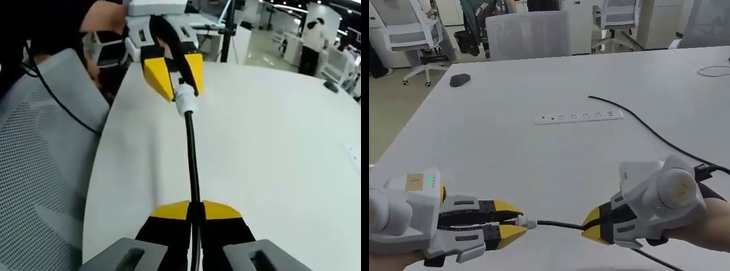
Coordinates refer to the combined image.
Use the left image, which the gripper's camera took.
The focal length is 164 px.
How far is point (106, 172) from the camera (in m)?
0.217
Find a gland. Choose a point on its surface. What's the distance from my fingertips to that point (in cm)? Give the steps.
Where the fingertips would meet: pixel (193, 196), depth ≈ 12.5 cm
Gland: pixel (184, 99), depth ≈ 14.9 cm
Ahead = object depth − fingertip depth = 14.9 − 12.5 = 2.4 cm
Right of the fingertips ≈ -0.8 cm
Down from the fingertips ≈ -8.2 cm
Distance = √(ahead² + right² + down²) = √(2.4² + (-0.8)² + (-8.2)²) = 8.6 cm
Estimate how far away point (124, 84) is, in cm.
42.2
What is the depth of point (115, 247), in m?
0.047
